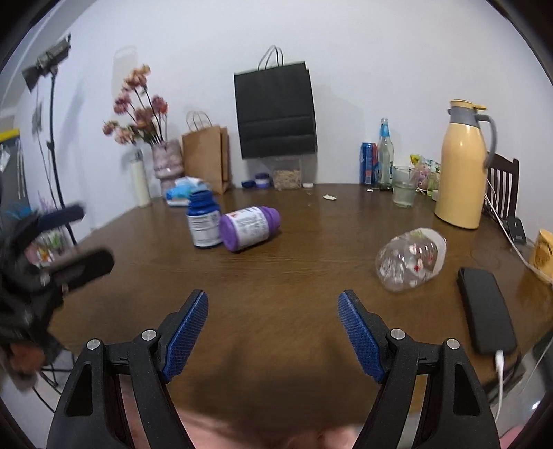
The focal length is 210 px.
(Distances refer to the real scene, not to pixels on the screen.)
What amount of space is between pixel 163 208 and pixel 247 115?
0.434 metres

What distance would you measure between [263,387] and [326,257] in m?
0.218

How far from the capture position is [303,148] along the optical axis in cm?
63.2

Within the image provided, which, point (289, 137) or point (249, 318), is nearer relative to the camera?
point (249, 318)

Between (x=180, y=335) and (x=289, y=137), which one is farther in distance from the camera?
(x=289, y=137)

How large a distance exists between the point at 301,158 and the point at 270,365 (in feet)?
2.446

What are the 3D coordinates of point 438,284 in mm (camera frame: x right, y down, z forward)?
(230, 69, 223)

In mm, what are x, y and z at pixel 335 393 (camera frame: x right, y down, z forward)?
(50, 127, 129)

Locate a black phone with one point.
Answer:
[486,307]

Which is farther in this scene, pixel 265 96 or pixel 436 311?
pixel 265 96

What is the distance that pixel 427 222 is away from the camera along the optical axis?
0.409 m

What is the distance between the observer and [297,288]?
261mm

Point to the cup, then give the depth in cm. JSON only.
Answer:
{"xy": [411, 263], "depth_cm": 20.4}

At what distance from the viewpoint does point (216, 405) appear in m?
0.124

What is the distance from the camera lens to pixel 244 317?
0.723 ft

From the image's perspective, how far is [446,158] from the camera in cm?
36.0

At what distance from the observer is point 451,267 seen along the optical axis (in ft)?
0.810

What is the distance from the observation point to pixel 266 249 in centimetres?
35.8

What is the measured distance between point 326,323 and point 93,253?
21.2 centimetres
